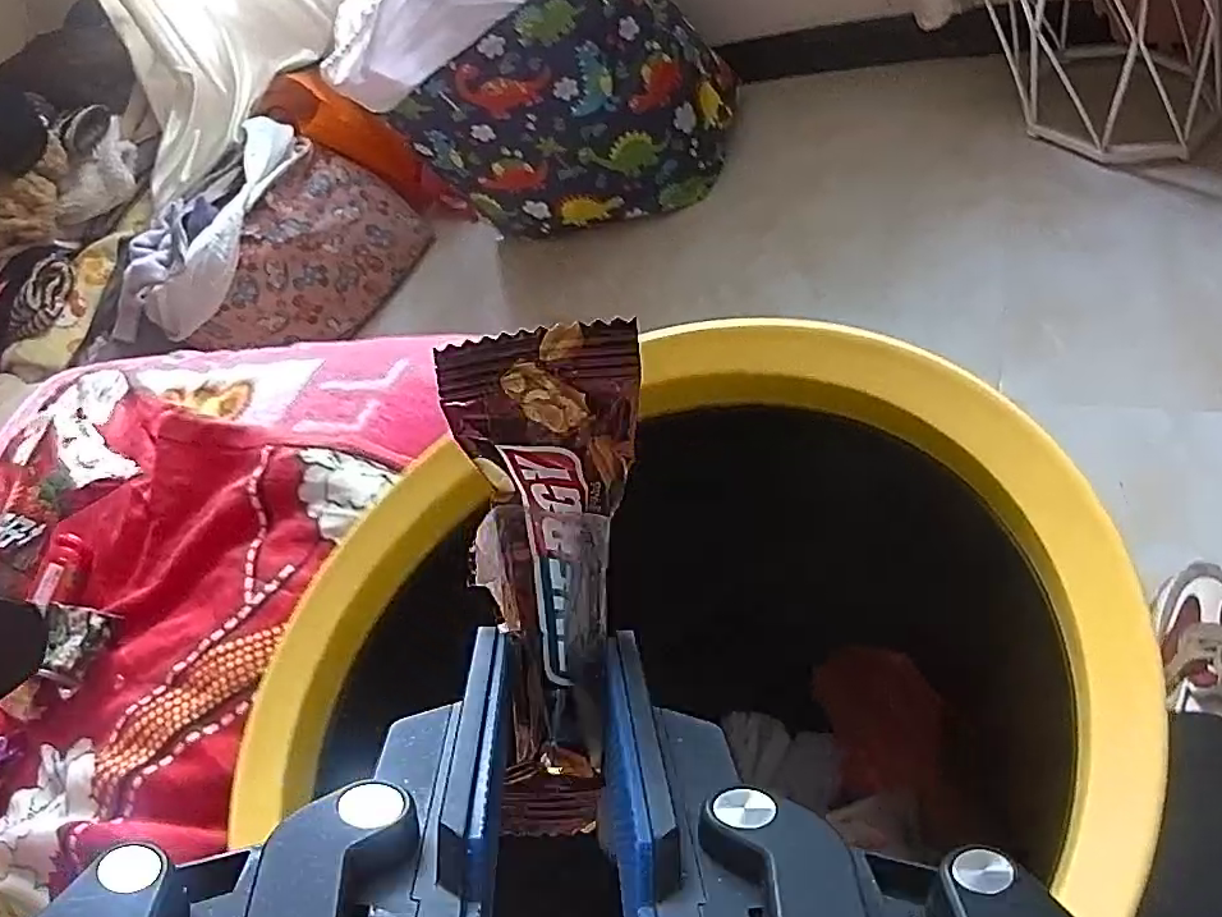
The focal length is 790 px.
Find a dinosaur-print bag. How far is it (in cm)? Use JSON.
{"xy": [592, 102], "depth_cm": 107.8}
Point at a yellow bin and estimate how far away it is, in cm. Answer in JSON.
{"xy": [826, 484], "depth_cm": 25.3}
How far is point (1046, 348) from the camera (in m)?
0.752
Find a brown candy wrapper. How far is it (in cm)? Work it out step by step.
Location: (542, 409)
Endpoints: (534, 329), (596, 805)
Size in the image = sqrt((596 - 534)^2 + (805 - 329)^2) = 480 px
Physical size: about 7.5 cm
Depth = focal length * physical size / size in the image = 790 * 7.5 / 480 = 12.3 cm
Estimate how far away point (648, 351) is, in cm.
26.6
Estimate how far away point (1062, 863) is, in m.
0.122
